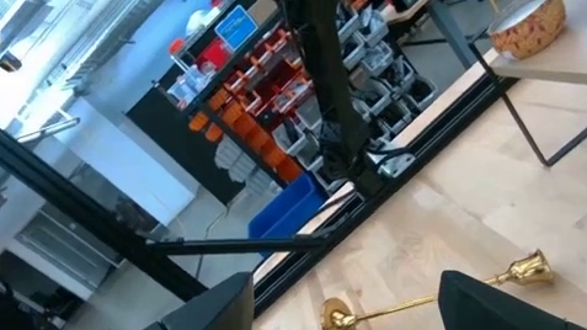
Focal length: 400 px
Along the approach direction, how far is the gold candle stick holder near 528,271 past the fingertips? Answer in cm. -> Estimated 22.6 centimeters.
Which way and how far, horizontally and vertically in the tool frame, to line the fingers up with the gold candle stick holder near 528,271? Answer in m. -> Shift 0.191 meters to the right and 0.115 meters down.
